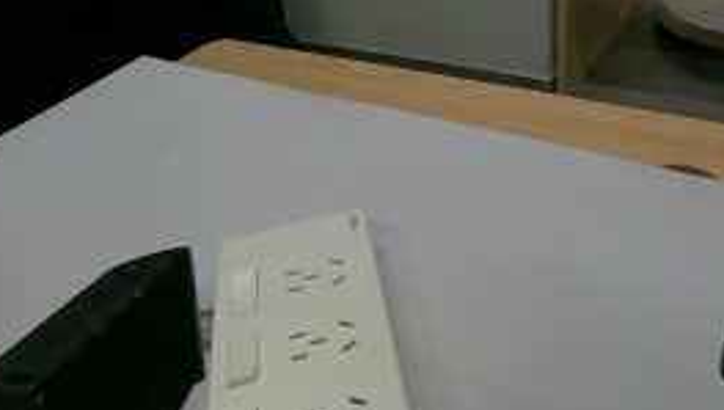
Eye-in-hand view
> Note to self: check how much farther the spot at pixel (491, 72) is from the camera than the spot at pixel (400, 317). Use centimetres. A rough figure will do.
130 cm
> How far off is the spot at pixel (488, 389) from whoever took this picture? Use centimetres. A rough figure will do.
27 cm
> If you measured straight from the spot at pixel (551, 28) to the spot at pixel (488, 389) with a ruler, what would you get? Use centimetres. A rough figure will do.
136 cm
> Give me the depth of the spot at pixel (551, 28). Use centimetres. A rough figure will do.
146 cm
